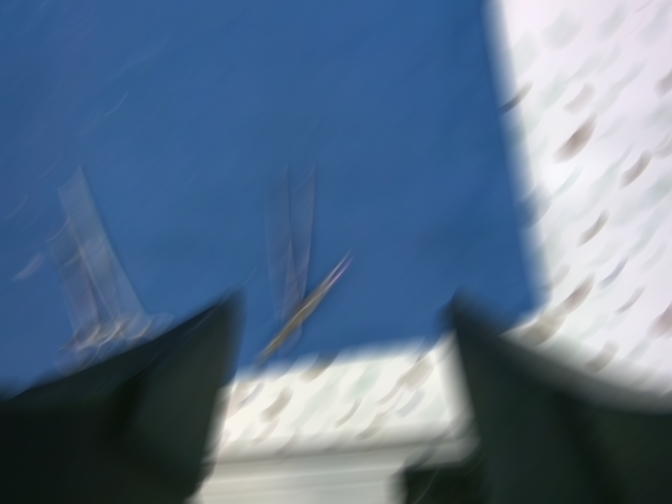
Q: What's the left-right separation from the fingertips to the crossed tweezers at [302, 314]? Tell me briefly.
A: About 3 cm to the left, I think.
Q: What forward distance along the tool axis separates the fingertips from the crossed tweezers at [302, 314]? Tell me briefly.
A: 9 cm or so.
